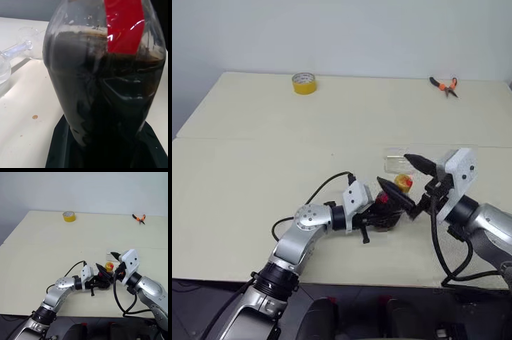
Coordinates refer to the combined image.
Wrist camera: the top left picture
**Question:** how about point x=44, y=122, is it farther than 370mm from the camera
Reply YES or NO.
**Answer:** NO.

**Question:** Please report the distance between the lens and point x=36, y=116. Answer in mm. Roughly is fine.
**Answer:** 168mm.

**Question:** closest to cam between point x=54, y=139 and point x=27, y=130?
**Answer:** Point x=54, y=139.

